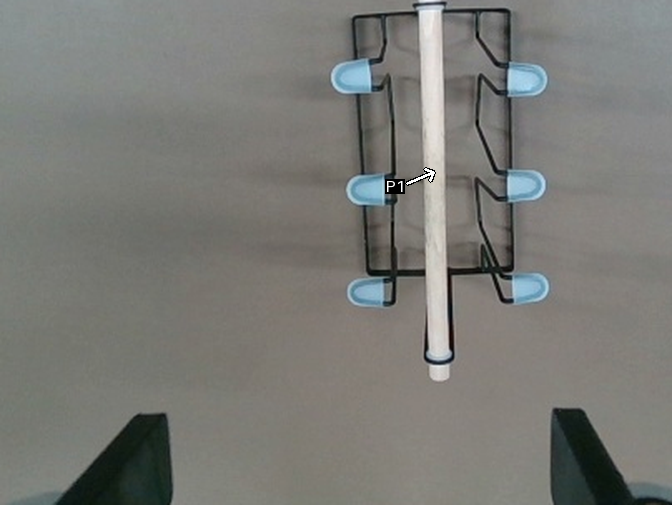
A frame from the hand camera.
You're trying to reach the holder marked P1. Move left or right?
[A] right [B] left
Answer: A
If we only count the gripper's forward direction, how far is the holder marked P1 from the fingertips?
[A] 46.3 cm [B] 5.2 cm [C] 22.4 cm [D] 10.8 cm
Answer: C
